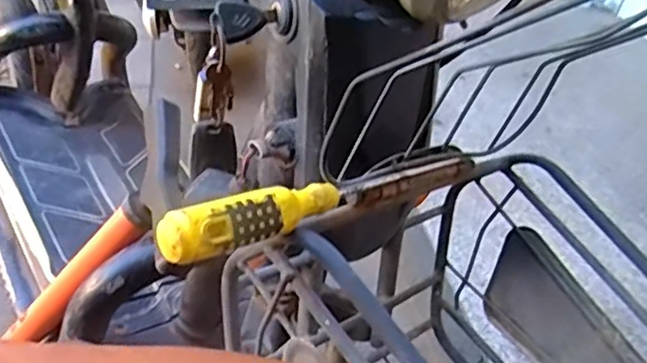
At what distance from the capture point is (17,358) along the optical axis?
0.659ft

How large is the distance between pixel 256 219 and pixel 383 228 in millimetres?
200

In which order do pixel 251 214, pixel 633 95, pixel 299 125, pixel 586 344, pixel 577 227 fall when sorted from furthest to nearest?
pixel 633 95
pixel 577 227
pixel 586 344
pixel 299 125
pixel 251 214

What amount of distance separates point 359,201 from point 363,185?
0.02 m

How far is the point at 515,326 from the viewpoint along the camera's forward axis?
0.54m

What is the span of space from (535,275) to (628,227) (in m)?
0.78

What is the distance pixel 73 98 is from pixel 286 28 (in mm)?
632

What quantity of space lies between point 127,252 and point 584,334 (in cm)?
39.7

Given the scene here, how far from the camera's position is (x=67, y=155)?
89.1 centimetres

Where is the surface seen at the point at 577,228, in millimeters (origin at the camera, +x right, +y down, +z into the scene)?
(474, 88, 1156)

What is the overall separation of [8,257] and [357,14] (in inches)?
24.80

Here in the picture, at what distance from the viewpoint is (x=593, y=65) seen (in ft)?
5.85

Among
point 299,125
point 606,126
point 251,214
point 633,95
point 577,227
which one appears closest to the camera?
point 251,214

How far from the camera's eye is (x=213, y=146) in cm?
44.8

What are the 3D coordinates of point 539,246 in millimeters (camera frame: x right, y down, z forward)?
(181, 54, 519)

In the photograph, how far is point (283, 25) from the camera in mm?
418

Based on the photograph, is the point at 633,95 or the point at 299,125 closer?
the point at 299,125

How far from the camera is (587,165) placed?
4.360 feet

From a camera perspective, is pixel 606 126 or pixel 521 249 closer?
pixel 521 249

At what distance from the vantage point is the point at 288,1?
0.41 metres

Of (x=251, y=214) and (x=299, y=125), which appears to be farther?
(x=299, y=125)

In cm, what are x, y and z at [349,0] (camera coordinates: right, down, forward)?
(1.7, -11.6, 39.8)

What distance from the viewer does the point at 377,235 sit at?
48.9 cm
